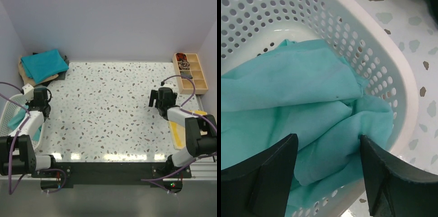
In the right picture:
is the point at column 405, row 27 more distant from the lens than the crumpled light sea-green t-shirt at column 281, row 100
yes
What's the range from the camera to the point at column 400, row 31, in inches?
9.7
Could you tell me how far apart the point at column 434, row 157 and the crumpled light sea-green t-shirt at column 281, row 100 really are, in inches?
8.0
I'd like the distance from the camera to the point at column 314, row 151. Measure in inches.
6.4
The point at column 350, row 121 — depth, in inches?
5.9
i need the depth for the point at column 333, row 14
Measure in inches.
7.5
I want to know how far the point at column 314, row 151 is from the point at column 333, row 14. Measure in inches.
5.8
